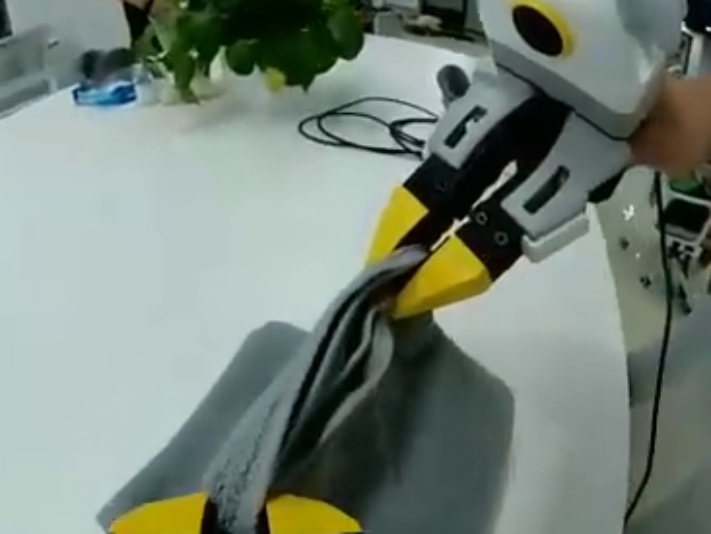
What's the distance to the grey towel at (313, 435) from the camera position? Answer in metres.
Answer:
0.126 metres.
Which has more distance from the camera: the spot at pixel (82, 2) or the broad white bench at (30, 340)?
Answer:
The spot at pixel (82, 2).
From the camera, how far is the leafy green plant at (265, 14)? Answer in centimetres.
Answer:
51.9 centimetres.
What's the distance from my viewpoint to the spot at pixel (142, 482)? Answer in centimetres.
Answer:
17.7 centimetres.
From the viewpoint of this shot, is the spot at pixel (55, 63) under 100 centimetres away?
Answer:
No.
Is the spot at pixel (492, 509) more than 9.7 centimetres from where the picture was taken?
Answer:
Yes.
